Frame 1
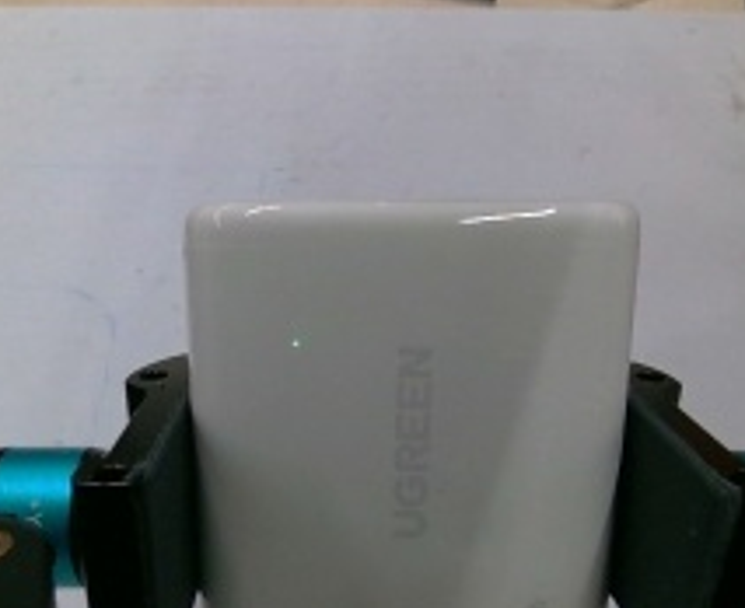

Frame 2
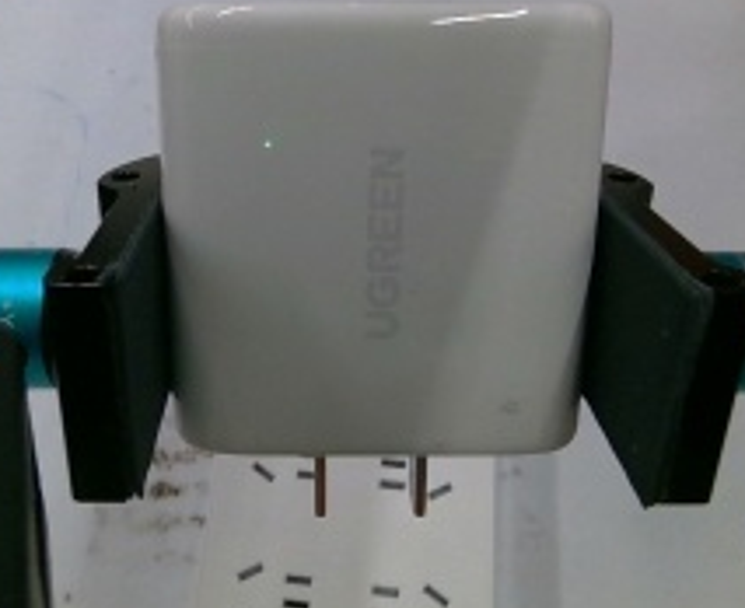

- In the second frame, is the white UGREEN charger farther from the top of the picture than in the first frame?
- no
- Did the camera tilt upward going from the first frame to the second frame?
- no
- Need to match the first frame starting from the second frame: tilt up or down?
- up
